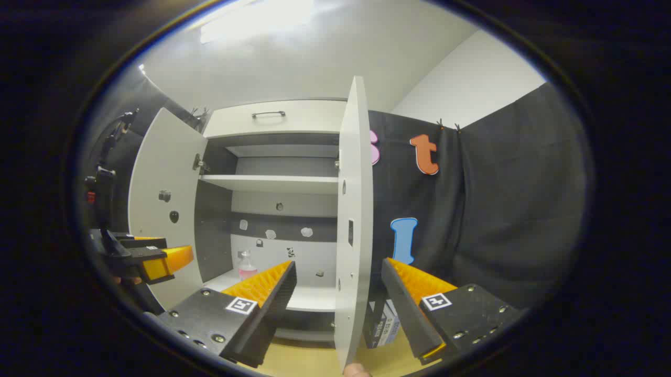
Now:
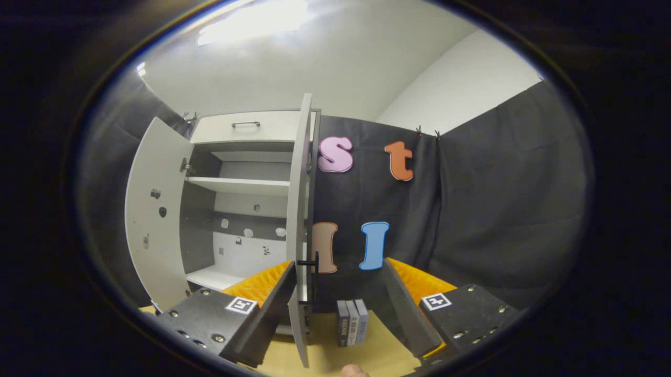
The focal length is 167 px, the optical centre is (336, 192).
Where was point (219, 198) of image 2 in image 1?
[236, 198]
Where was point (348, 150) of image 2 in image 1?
[374, 143]
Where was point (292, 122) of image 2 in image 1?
[321, 111]
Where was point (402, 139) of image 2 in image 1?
[426, 132]
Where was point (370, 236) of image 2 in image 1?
[399, 233]
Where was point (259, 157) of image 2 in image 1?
[281, 152]
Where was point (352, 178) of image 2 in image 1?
[379, 173]
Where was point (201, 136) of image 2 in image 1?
[216, 129]
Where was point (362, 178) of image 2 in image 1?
[389, 172]
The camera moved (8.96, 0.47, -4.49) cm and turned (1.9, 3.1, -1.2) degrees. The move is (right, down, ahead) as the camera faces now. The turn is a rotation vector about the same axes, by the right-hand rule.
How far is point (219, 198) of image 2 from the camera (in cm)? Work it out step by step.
Match in image 1: (236, 198)
Lens distortion: too large to triangulate
Depth ≈ 71.1 cm
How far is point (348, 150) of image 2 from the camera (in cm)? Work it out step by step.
Match in image 1: (374, 143)
Lens distortion: too large to triangulate
Depth ≈ 90.5 cm
